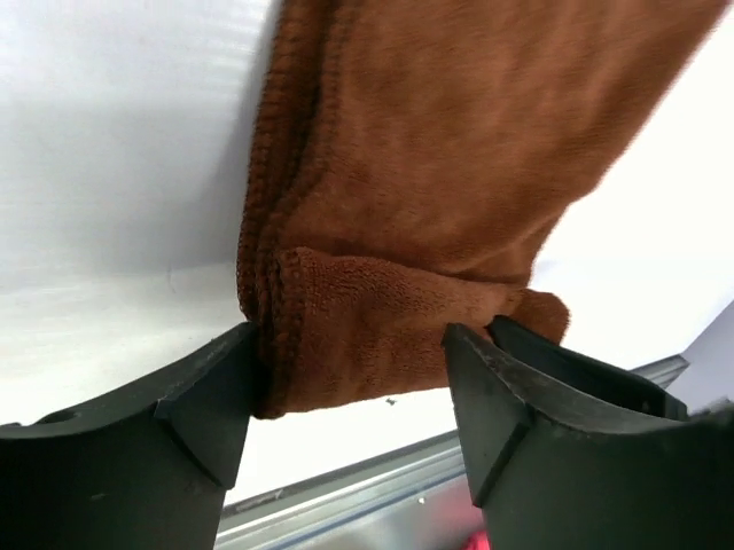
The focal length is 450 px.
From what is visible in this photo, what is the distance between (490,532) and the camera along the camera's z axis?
0.326 feet

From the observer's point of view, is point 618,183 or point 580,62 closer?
point 580,62

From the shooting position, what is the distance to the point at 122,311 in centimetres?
15.8

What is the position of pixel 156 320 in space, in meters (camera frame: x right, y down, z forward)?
(-0.080, 0.015, 0.167)

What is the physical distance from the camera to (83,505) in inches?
2.38

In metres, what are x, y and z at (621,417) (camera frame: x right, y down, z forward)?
(0.039, 0.021, 0.070)

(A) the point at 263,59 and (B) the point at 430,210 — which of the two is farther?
(B) the point at 430,210

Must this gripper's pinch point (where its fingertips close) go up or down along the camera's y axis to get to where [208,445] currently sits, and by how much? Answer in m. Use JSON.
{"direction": "down", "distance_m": 0.021}

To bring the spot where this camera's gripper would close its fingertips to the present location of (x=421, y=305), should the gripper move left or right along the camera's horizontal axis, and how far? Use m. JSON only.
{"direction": "right", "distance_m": 0.025}

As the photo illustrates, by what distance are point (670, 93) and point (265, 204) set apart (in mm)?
215

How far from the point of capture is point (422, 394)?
0.313 metres

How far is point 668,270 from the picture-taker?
0.389m

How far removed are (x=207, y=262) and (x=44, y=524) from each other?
114 mm

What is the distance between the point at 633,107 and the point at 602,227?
0.102 metres

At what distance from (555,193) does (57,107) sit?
18.8 centimetres

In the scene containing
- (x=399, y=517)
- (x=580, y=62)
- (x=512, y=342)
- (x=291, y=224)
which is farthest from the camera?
(x=399, y=517)

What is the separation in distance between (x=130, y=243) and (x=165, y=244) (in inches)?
0.42

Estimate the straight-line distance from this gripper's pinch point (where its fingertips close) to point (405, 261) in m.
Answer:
0.046

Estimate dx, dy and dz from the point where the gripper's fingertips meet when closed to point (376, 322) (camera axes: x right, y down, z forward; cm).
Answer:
(0.8, -0.2, 0.7)

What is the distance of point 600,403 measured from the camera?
0.265 ft

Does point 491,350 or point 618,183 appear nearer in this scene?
point 491,350

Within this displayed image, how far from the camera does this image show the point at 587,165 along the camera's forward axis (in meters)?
0.203

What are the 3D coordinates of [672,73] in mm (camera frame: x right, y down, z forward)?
(133, -91, 195)

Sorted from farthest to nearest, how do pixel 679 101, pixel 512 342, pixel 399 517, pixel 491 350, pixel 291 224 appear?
1. pixel 399 517
2. pixel 679 101
3. pixel 512 342
4. pixel 291 224
5. pixel 491 350

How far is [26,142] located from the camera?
0.371 ft

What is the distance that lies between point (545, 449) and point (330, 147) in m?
0.110

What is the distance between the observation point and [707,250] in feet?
1.321
